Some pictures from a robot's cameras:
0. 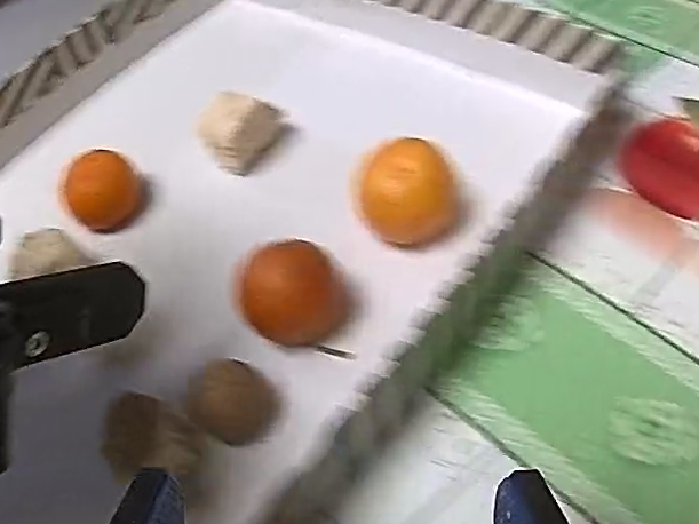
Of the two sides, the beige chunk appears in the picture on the left.
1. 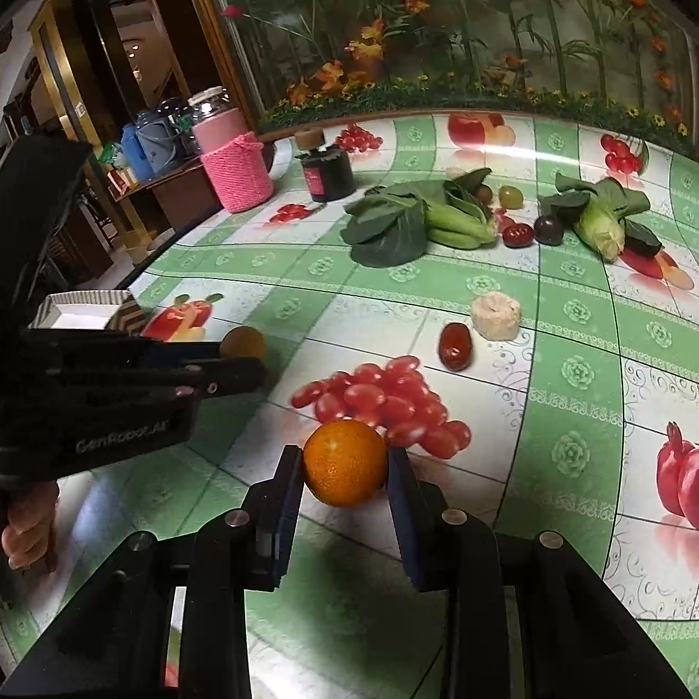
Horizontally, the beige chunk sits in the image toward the right.
